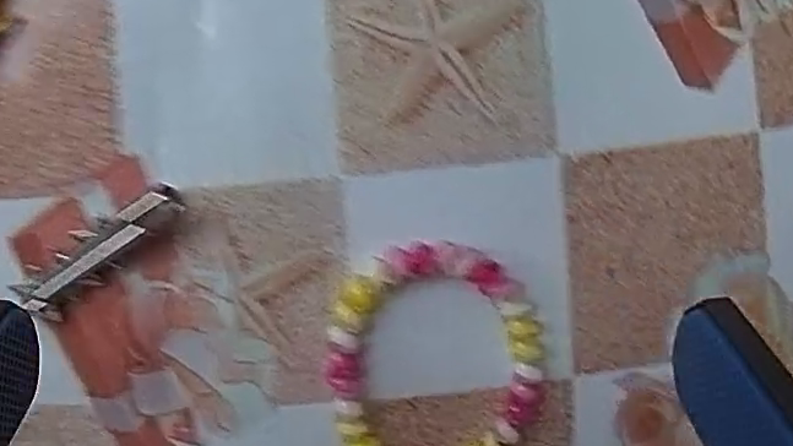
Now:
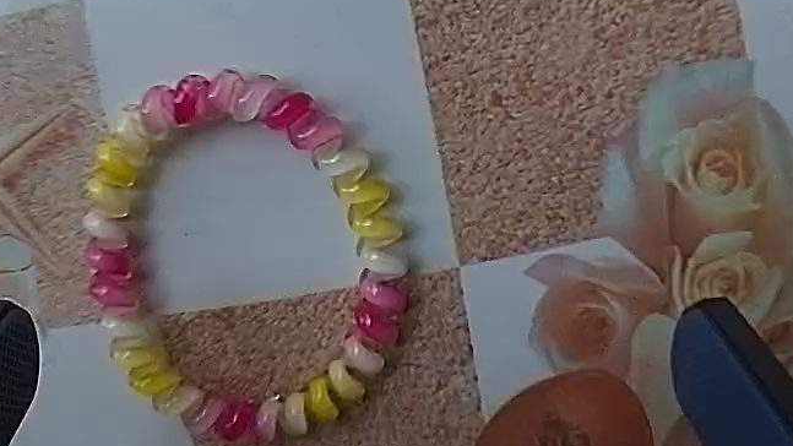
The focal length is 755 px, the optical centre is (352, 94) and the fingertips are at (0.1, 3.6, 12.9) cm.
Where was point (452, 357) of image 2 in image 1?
[559, 435]
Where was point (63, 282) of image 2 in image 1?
[295, 372]
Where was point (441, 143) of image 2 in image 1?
[572, 297]
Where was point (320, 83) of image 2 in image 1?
[503, 254]
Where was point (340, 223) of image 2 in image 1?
[502, 343]
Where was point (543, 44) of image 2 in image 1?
[641, 238]
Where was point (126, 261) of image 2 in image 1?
[355, 362]
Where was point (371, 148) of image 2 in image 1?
[532, 299]
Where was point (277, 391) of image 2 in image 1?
out of view
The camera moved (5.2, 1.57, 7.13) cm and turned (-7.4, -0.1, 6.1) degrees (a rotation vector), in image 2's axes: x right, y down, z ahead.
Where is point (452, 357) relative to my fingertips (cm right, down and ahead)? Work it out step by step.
Match in image 1: (559, 435)
Lens distortion: too large to triangulate
Depth by eye: about 14.5 cm
Right of the camera: about 2.0 cm
Down from the camera: about 5.3 cm
Offset = (right, down, depth) - fingertips = (2.0, 5.3, 14.5) - (0.1, 3.6, 12.9) = (1.9, 1.7, 1.6) cm
Would the fingertips close on that exact spot? no
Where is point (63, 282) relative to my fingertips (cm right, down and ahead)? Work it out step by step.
Match in image 1: (295, 372)
Lens distortion: too large to triangulate
Depth by eye: about 14.8 cm
Right of the camera: about -6.1 cm
Down from the camera: about 4.0 cm
Offset = (right, down, depth) - fingertips = (-6.1, 4.0, 14.8) - (0.1, 3.6, 12.9) = (-6.2, 0.4, 1.9) cm
Would the fingertips close on that exact spot? no
